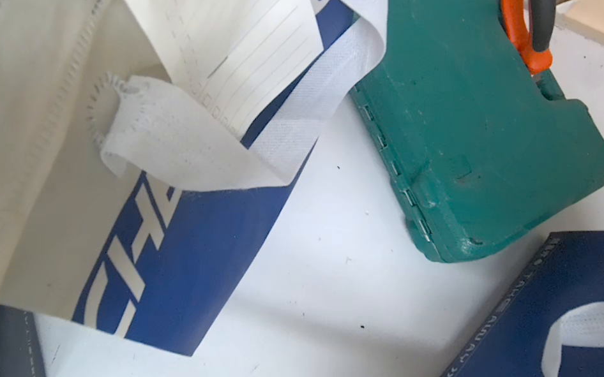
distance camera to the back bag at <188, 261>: 186 millimeters
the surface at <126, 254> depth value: 145 millimeters
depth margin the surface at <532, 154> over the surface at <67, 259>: 255 millimeters
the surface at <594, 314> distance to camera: 299 millimeters
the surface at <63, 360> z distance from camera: 275 millimeters
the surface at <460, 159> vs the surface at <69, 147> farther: the surface at <460, 159>
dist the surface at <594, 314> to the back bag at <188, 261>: 262 millimeters
